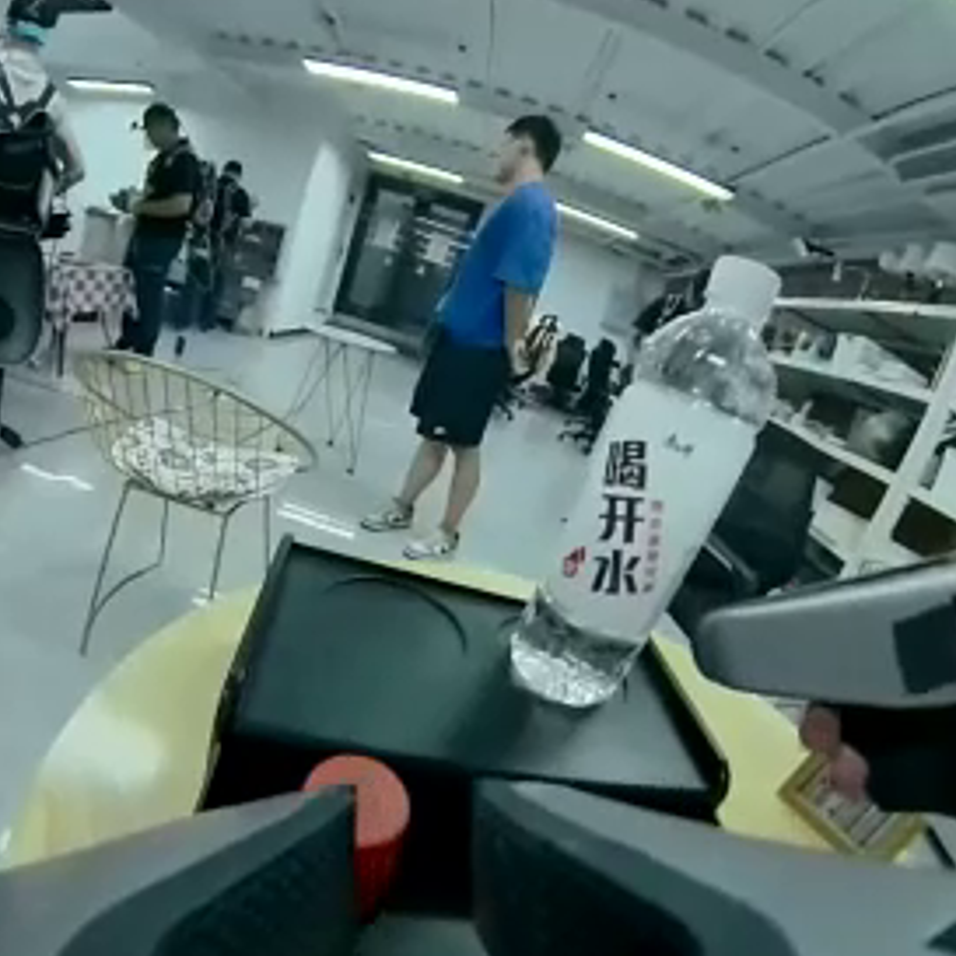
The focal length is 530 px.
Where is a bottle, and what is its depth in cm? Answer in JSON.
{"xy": [670, 453], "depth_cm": 19.9}
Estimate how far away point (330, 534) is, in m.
2.049
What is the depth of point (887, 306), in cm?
211.8
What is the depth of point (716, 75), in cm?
229.3
